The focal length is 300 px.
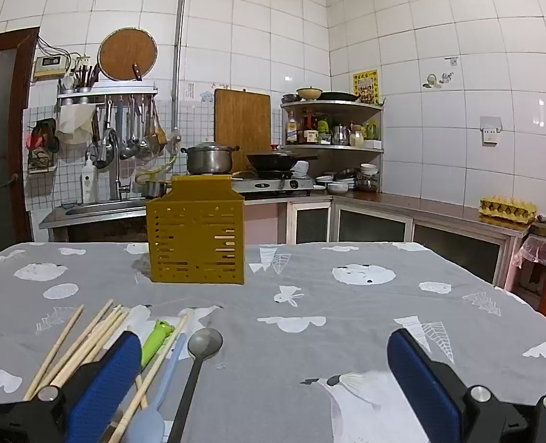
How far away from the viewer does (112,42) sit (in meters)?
1.363

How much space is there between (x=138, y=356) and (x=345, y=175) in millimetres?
2284

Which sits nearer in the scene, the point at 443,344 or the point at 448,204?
the point at 443,344

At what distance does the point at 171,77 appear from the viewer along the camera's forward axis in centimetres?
164.8

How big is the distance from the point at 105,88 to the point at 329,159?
169.8 centimetres

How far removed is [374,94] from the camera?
2.044 m

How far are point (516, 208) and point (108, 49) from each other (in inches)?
92.64

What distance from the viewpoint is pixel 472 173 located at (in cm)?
151.7

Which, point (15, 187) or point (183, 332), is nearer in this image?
point (183, 332)

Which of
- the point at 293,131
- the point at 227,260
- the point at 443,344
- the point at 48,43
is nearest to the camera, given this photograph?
the point at 443,344

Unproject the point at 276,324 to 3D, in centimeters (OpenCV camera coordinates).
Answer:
(0.5, 12.0, 33.6)

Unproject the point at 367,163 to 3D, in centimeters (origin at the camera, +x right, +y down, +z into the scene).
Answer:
(69.1, -42.9, 208.3)

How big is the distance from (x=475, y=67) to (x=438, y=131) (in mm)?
527

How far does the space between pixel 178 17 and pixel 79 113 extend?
93.4 centimetres

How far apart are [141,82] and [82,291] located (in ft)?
5.120

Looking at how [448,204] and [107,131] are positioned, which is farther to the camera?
[448,204]

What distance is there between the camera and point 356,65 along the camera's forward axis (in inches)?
83.85

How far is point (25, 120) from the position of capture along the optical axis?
1.179 metres

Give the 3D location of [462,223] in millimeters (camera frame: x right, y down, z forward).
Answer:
(821, -6, 1102)

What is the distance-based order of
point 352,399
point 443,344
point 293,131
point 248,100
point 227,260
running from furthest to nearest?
point 293,131 > point 248,100 > point 227,260 > point 443,344 > point 352,399

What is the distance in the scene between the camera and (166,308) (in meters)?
0.363

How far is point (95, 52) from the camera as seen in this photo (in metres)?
1.337

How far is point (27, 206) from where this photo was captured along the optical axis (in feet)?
4.179
